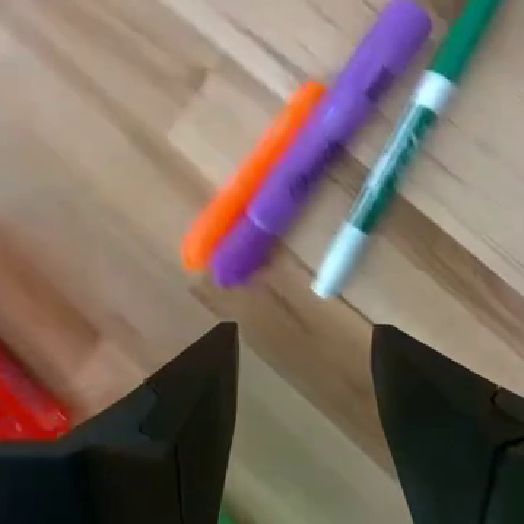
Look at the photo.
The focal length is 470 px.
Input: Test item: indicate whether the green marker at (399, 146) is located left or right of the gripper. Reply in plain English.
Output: Horizontally, the green marker at (399, 146) is offset from the gripper to the right.
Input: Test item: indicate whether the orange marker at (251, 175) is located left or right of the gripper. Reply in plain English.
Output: Horizontally, the orange marker at (251, 175) is offset from the gripper to the left.
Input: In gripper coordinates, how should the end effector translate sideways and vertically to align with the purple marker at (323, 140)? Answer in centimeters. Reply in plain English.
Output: Aligning the claw with the purple marker at (323, 140) in the gripper frame takes 0.9cm to the right and 4.0cm up.
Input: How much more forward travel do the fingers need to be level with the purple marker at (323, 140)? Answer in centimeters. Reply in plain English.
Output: The remaining forward travel before the fingers are even with the purple marker at (323, 140) is 8.1cm.
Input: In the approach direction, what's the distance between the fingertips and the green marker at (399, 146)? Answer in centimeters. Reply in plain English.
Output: Looking down the gripper's axis, the fingertips are behind the green marker at (399, 146) by 8.0cm.
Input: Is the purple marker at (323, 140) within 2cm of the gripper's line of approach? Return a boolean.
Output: false
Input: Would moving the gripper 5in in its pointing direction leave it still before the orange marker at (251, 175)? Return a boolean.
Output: false
